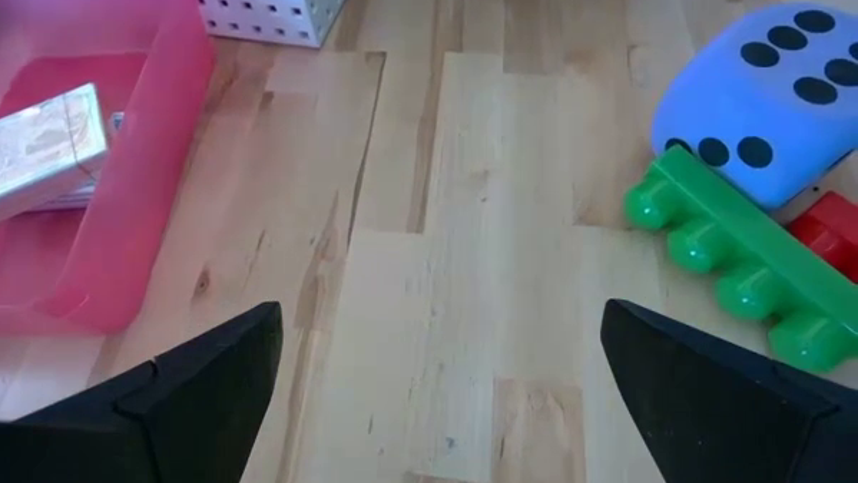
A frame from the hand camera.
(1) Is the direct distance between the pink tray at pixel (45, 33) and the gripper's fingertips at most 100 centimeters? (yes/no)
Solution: Yes.
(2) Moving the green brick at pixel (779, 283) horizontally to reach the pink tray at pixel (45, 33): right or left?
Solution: Left.
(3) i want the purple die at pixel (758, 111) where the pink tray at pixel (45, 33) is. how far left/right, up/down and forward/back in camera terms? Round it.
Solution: 45 centimeters left, then 10 centimeters up, then 15 centimeters forward.
